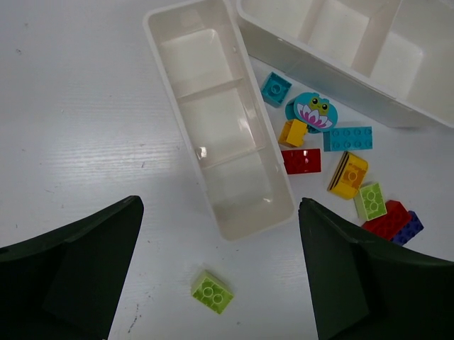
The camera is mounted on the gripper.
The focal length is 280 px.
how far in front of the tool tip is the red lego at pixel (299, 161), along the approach 16.3 cm
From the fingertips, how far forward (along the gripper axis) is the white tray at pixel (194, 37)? 27.4 cm
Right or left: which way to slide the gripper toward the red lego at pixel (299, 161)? right
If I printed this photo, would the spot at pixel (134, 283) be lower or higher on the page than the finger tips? lower
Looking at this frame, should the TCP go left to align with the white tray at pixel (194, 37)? yes
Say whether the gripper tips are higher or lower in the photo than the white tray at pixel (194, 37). lower
